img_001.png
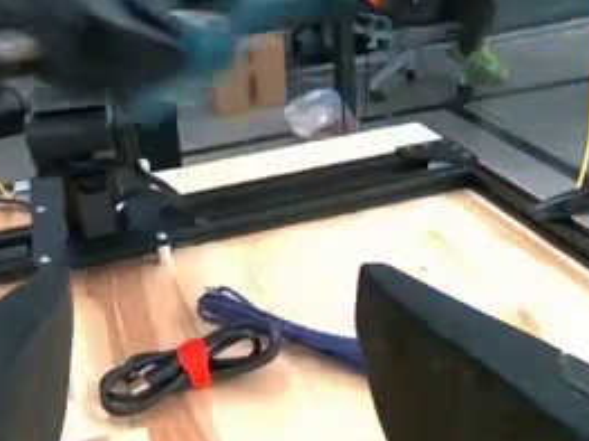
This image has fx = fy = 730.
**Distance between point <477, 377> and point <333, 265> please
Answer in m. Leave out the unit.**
0.55

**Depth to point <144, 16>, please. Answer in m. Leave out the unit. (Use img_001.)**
0.33

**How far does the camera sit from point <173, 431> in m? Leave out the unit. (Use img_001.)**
0.46

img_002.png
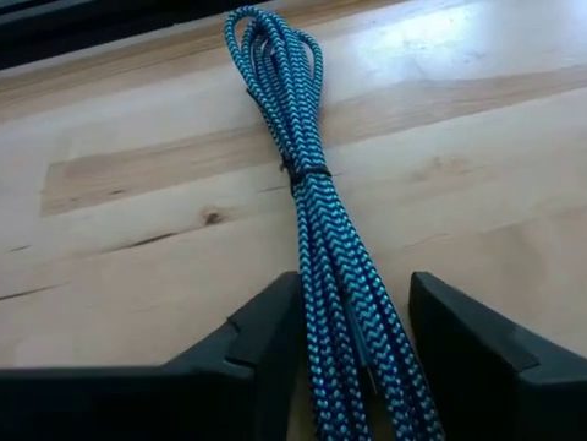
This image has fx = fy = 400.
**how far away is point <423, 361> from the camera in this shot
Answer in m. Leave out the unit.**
0.09

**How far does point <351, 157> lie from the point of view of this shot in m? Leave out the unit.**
0.13

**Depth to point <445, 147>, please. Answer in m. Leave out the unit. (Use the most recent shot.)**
0.12

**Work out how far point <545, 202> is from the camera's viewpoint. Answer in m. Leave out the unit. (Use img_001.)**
0.65

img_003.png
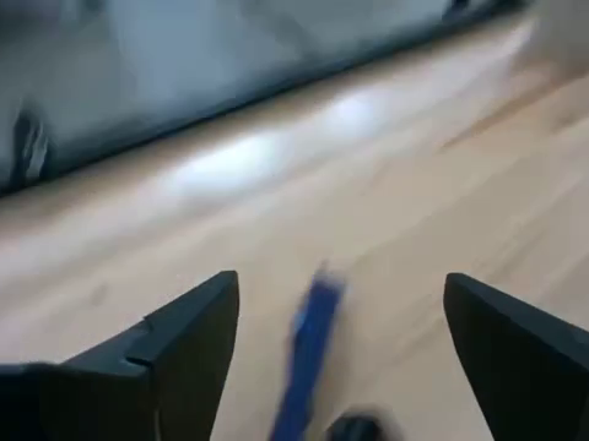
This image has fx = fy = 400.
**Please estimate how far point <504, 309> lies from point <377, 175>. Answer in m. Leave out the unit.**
0.25

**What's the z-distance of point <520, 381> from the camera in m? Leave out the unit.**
0.07

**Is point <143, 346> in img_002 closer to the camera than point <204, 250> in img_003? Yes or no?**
yes

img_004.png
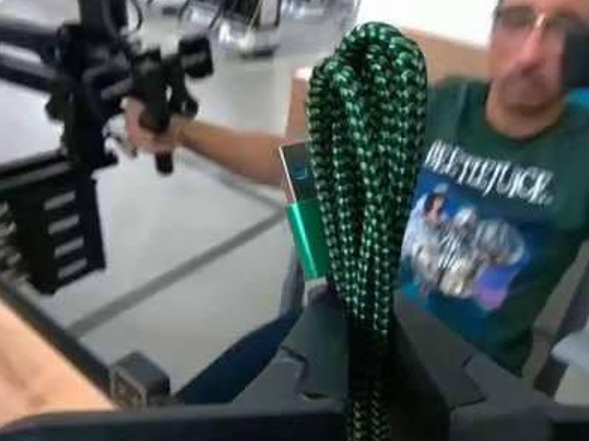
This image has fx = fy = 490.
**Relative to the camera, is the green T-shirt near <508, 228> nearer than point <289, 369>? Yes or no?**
no

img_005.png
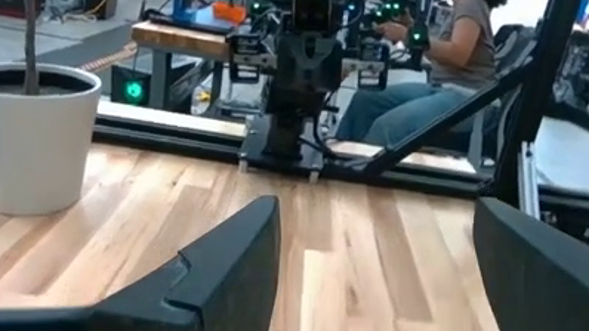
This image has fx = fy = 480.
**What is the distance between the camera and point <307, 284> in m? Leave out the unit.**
0.51

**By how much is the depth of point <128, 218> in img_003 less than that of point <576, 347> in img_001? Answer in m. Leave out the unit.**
0.23

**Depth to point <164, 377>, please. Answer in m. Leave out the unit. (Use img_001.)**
0.49

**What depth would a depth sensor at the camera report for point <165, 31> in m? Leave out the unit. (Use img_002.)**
0.18

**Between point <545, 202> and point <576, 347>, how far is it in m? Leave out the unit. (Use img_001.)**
0.16

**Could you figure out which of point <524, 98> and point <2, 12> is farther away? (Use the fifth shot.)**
point <2, 12>

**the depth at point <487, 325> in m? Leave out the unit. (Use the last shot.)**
0.48

